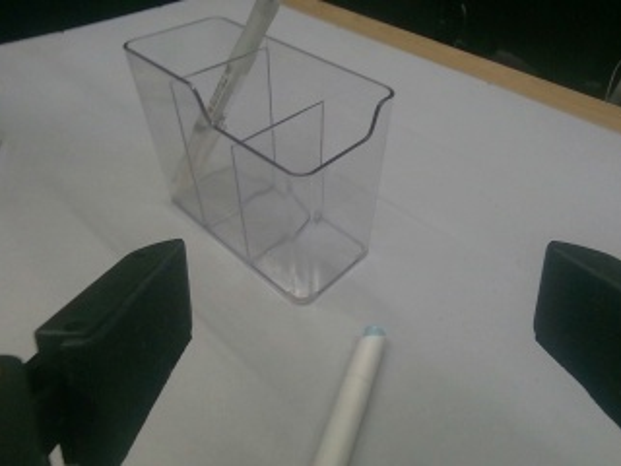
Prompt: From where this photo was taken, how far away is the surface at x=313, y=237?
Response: I'd estimate 7.6 in.

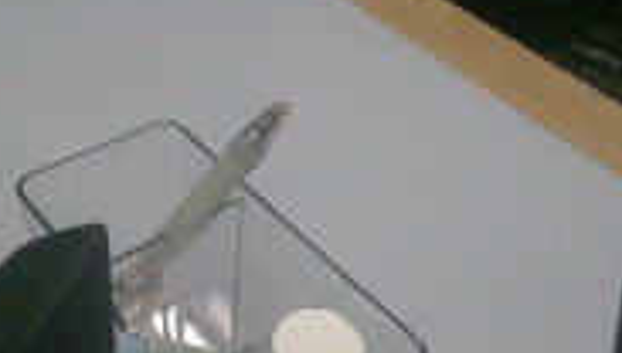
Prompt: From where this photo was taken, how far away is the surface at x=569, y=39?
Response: I'd estimate 77.5 in.

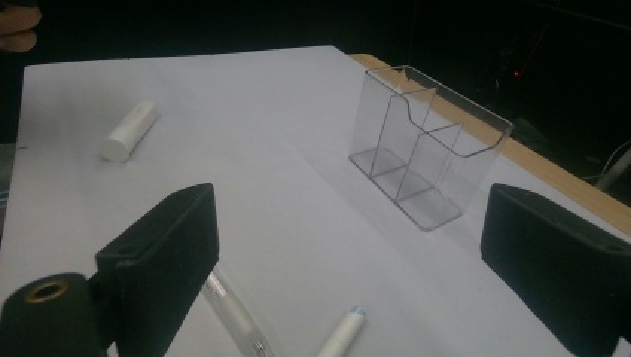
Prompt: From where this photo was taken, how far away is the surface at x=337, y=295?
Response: I'd estimate 9.3 in.

